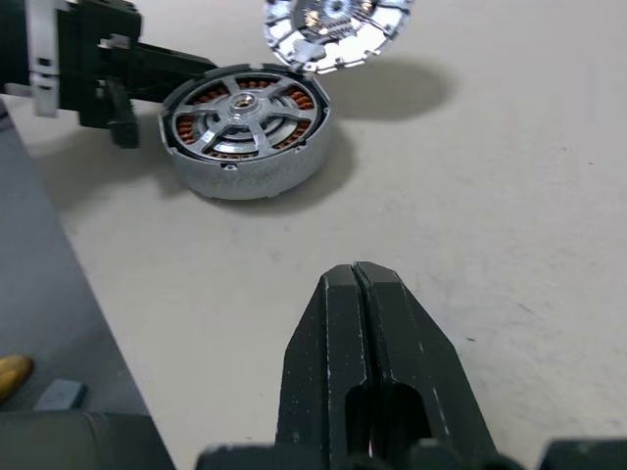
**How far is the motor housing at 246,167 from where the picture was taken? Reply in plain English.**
18.4 cm from the camera.

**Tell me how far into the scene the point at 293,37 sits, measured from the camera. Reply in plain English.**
Approximately 21.9 cm.

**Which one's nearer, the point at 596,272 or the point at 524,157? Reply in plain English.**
Looks like the point at 596,272.

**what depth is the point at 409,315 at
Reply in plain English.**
Looks like 7.3 cm.

